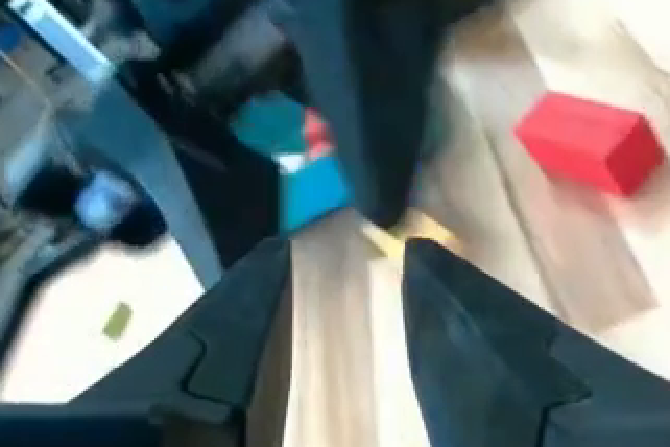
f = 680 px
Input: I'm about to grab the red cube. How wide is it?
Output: Roughly 0.040 m.
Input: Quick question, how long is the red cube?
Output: Roughly 0.070 m.
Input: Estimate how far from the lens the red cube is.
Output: Roughly 0.306 m.
